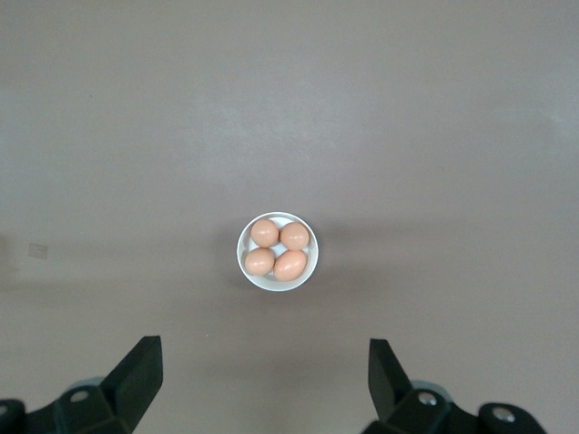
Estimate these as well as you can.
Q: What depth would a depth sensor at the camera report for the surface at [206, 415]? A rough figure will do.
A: 596 mm
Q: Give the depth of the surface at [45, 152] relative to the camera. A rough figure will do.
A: 546 mm
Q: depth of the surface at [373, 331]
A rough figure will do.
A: 579 mm
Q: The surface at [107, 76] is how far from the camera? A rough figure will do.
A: 532 mm
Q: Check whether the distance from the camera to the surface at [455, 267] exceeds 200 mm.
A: yes
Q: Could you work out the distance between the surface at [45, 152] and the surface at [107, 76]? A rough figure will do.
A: 153 mm
